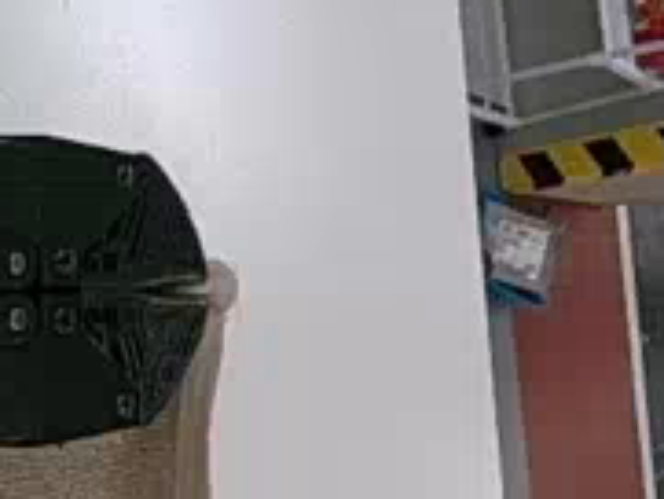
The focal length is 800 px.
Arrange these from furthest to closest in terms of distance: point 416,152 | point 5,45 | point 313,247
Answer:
point 416,152
point 313,247
point 5,45

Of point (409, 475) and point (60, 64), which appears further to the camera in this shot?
point (409, 475)

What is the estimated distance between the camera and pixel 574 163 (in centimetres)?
194.3

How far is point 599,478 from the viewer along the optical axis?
235.0 centimetres

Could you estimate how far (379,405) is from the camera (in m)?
0.332

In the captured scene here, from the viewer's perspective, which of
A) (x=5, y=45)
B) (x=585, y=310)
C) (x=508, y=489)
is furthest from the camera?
(x=585, y=310)

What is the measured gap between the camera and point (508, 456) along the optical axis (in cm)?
193.3

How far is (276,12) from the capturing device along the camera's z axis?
1.039ft

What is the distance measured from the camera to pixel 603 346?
8.166ft

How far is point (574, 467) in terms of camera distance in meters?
2.225

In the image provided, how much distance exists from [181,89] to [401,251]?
4.88 inches

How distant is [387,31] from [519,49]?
70.30 inches

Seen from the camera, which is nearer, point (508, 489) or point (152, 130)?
point (152, 130)

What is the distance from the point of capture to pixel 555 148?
1.949 metres

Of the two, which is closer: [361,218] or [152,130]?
[152,130]

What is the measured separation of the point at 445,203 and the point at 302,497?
6.36 inches

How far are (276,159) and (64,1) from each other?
89mm

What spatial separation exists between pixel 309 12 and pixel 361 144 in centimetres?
5.7

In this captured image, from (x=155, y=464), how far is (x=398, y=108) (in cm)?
19.6

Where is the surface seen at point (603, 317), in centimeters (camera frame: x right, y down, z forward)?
(89.8, 22.3, 251.9)

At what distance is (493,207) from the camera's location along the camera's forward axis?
1894 mm

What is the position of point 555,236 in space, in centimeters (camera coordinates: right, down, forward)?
(56.7, -3.4, 195.4)

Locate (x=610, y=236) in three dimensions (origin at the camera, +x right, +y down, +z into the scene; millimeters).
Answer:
(971, -48, 2661)
